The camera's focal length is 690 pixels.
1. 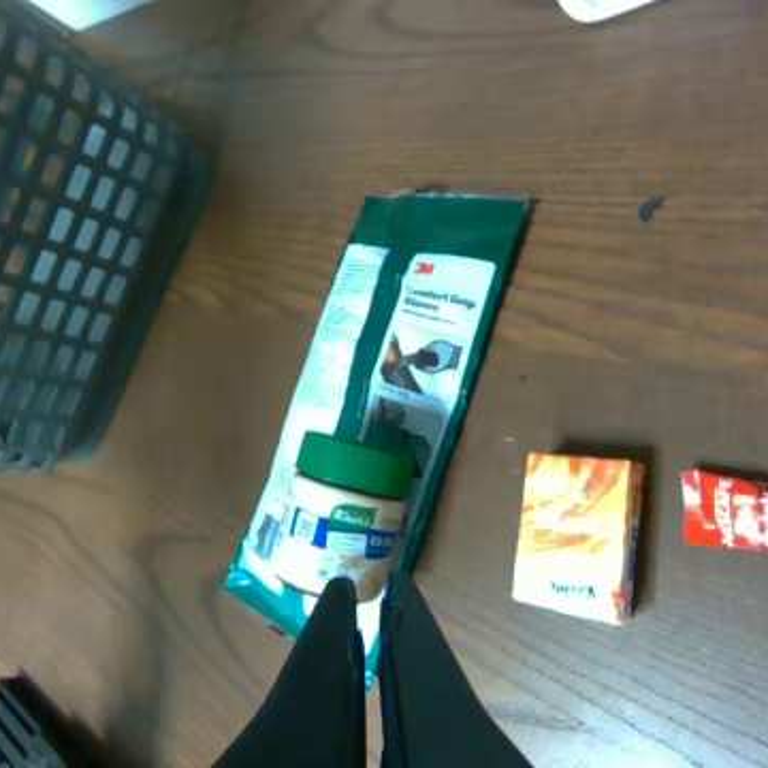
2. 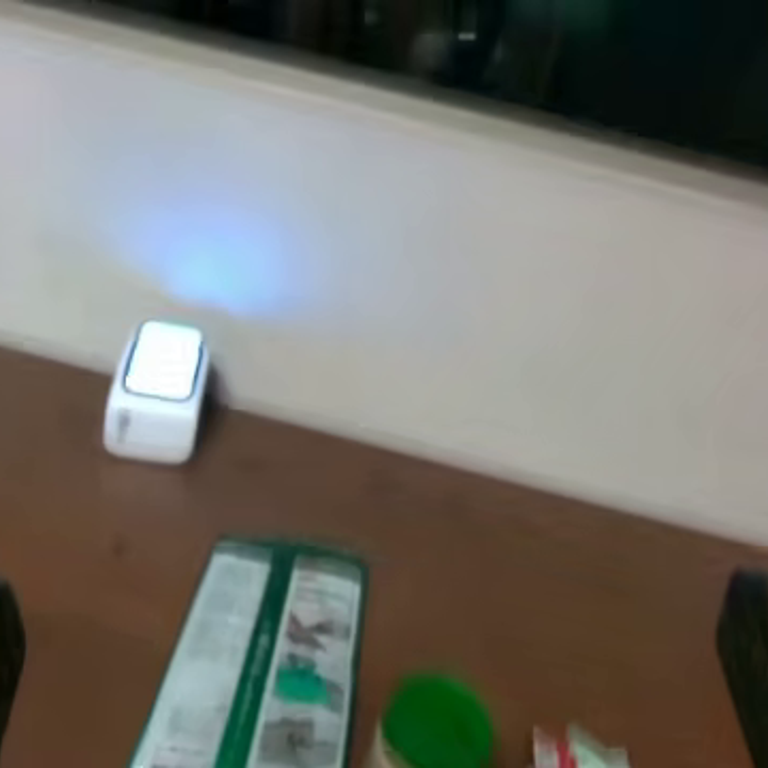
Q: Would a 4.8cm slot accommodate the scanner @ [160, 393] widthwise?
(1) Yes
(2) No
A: (2)
